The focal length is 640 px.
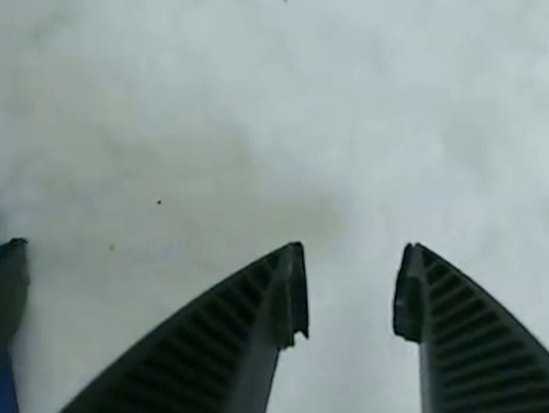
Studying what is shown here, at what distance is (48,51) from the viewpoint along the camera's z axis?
14.8 cm

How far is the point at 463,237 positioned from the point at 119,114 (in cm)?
8.2

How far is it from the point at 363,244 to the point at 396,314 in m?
0.026

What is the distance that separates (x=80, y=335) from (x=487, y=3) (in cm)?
12.1

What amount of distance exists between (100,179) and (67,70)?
2.6cm

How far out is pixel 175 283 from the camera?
15.4 centimetres

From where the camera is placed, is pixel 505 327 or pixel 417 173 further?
pixel 417 173

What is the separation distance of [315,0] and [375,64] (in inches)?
0.74

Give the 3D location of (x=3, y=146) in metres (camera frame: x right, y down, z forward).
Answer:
(-0.062, -0.014, 0.155)

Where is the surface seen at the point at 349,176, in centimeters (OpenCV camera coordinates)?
(1.7, -0.7, 14.2)

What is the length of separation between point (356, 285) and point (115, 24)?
0.261 ft

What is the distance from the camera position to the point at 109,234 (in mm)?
155

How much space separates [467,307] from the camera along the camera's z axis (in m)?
0.106

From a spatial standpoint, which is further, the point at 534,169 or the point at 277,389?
the point at 277,389

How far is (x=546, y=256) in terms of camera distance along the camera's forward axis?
0.138m

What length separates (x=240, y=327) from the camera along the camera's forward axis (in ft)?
0.347

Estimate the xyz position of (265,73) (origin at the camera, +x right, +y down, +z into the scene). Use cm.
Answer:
(-0.2, -2.9, 14.1)

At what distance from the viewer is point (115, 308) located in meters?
0.158

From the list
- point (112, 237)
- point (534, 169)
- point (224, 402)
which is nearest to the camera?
point (224, 402)

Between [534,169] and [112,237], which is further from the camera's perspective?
[112,237]

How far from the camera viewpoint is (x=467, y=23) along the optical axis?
131mm

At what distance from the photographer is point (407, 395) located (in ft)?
0.492

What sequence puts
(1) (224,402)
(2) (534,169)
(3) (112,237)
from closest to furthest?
(1) (224,402), (2) (534,169), (3) (112,237)
